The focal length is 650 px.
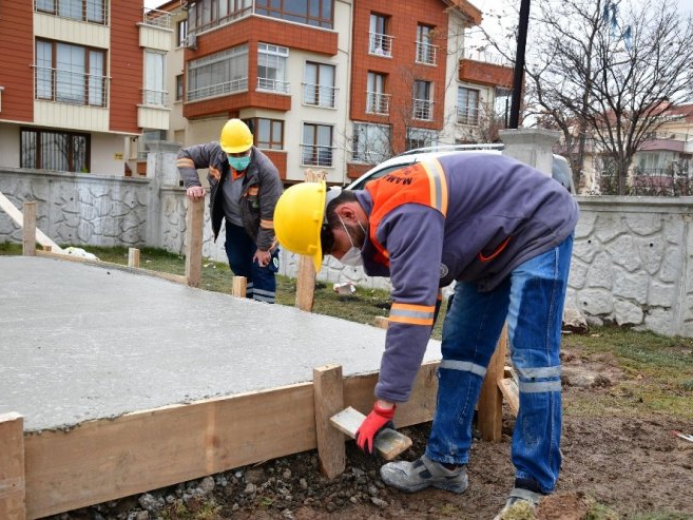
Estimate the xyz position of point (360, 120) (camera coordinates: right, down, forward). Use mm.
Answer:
(603, -6129, 28582)

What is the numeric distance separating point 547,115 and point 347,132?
537 inches

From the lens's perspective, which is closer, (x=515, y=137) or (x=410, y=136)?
(x=515, y=137)

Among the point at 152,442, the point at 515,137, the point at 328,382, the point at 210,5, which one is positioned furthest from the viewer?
the point at 210,5

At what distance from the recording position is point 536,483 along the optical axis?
2.51 m

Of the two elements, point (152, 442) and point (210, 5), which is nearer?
point (152, 442)

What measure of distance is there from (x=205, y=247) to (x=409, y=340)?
1243 cm

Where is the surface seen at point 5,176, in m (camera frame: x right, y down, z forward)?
(-7.27, -1.78, 13.81)

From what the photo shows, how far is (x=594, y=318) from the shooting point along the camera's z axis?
7755 millimetres

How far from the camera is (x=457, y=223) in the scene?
248cm

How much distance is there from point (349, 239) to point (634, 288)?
5.75 meters

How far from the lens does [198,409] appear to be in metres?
2.47

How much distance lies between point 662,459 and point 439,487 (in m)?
1.27

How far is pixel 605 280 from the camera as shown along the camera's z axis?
7.62 meters

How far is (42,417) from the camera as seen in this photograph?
223 cm

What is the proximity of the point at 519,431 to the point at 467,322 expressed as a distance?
0.54 metres

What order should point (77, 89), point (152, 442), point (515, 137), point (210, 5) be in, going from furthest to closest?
1. point (210, 5)
2. point (77, 89)
3. point (515, 137)
4. point (152, 442)

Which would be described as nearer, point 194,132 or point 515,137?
point 515,137

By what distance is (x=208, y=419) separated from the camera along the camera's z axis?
8.21 ft

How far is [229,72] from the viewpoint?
27.1 metres

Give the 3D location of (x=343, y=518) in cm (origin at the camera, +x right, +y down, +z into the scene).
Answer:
(-1, 104, 262)

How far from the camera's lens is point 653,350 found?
21.6ft

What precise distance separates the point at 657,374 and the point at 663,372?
0.35ft
